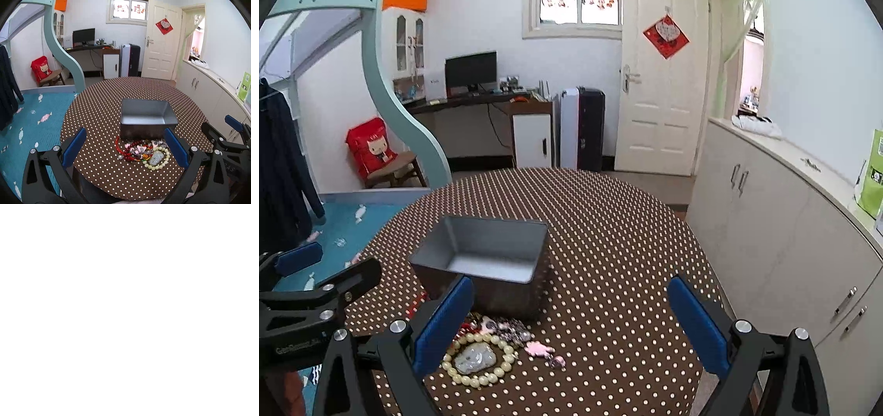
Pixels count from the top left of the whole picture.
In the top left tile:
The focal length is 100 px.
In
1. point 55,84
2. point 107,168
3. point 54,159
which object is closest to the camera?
point 54,159

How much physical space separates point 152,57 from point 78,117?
215.1 centimetres

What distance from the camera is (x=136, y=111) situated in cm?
31.5

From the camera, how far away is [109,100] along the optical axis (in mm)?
378

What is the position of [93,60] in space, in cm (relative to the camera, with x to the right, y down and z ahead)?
(-76.0, -95.7, 203.8)

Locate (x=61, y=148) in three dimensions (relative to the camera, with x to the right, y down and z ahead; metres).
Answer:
(-0.057, 0.042, 0.062)

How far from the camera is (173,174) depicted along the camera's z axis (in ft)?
0.530

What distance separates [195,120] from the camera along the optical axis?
0.308 metres

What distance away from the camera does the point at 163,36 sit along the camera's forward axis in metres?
1.679

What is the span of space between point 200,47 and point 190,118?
470.6 cm

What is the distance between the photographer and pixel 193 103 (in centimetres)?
39.9

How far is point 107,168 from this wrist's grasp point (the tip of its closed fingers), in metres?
0.136

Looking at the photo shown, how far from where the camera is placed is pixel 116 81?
52.4cm

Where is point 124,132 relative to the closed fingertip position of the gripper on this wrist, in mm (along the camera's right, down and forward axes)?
(-4, 45, 99)

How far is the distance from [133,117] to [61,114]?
62.5 cm

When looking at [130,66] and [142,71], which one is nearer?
[130,66]

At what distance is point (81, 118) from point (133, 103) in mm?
179

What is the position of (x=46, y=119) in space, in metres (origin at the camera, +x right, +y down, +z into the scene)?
(-0.643, 0.147, 0.571)

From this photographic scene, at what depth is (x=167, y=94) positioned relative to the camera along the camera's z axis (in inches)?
17.65

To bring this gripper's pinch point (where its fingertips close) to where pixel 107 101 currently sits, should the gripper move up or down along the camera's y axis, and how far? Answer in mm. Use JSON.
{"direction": "up", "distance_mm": 32}

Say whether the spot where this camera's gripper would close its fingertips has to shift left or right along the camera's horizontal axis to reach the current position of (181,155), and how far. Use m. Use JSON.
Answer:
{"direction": "right", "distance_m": 0.050}

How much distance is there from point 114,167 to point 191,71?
1301 mm

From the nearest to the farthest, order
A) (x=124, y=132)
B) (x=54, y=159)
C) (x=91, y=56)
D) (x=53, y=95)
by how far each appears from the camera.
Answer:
(x=54, y=159) < (x=124, y=132) < (x=53, y=95) < (x=91, y=56)

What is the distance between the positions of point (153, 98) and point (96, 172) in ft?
1.147

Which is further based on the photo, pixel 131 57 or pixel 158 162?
pixel 131 57

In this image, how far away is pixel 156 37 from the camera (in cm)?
169.6

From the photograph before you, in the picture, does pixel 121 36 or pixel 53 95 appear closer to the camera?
pixel 53 95
